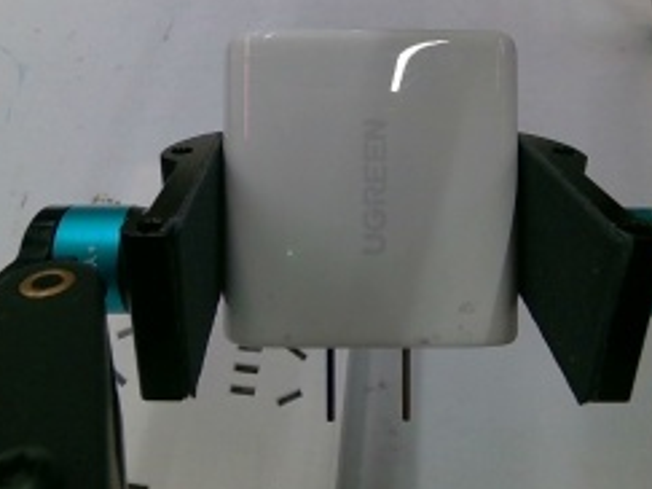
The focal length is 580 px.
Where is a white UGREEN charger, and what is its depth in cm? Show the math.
Location: (371, 130)
Endpoints: (371, 30), (371, 345)
Apparent size = 345 − 30 = 315 px
Physical size ≈ 4.5 cm
Distance = focal length × physical size / apparent size = 580 × 4.5 / 315 = 8.3 cm
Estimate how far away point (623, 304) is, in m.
0.064
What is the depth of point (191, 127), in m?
0.257
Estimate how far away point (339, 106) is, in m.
0.081
